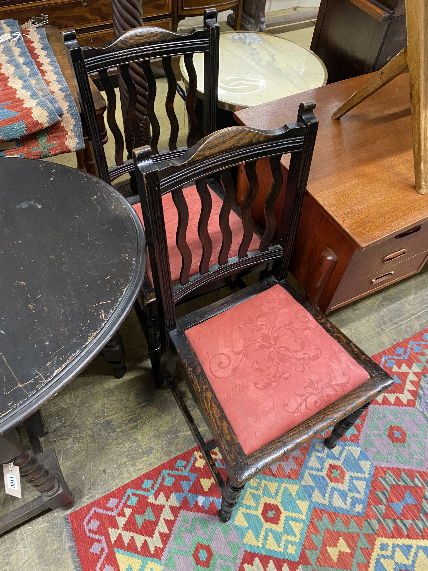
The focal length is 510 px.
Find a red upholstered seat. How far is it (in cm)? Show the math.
Position in the image: (271, 365)
Endpoints: (189, 329), (343, 394)
Size in the image = sqrt((343 - 189)^2 + (394 - 329)^2) = 167 px
True size ≈ 37.7 cm
Depth = focal length * true size / size in the image = 510 * 37.7 / 167 = 115.1 cm
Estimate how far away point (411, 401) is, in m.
1.538
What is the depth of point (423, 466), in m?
1.419
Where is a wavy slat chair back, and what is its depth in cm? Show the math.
Position in the image: (204, 170)
Endpoints: (154, 288), (313, 101)
Size in the image = sqrt((313 - 154)^2 + (288 - 101)^2) = 245 px
True size ≈ 49.5 cm
Depth = focal length * true size / size in the image = 510 * 49.5 / 245 = 103.0 cm
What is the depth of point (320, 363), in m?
1.162
